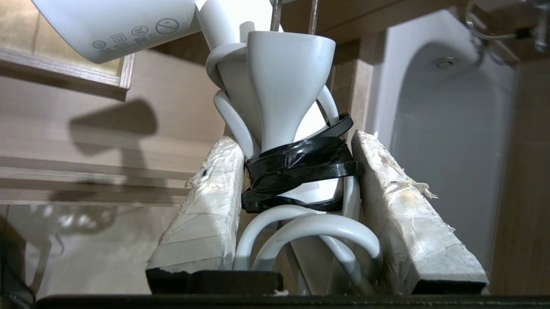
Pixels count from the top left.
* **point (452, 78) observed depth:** 85.0 centimeters
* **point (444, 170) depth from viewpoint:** 98.1 centimeters
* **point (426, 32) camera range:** 62.9 centimeters
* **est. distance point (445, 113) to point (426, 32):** 44.9 centimeters
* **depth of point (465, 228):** 96.9 centimeters
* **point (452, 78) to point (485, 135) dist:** 24.4 centimeters
